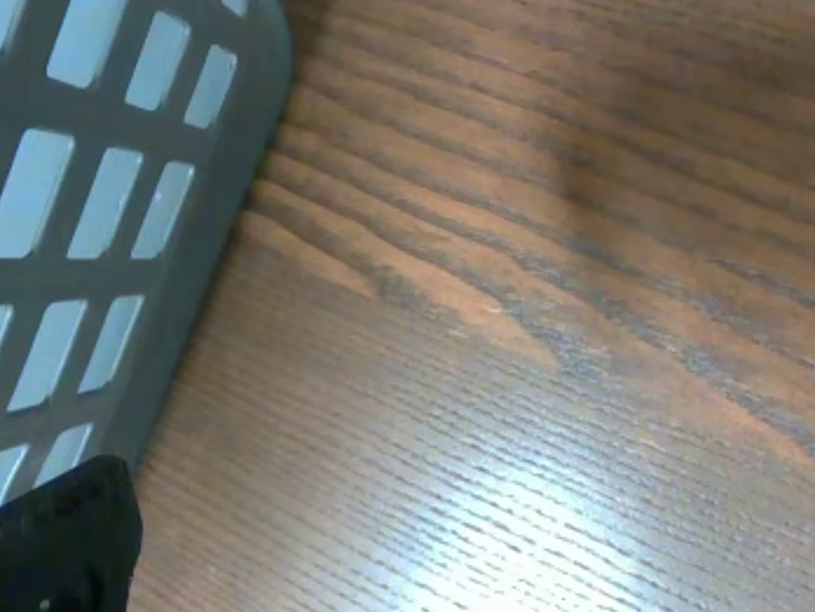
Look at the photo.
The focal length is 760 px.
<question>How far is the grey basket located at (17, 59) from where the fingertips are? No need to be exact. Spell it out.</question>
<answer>one hundred four millimetres</answer>
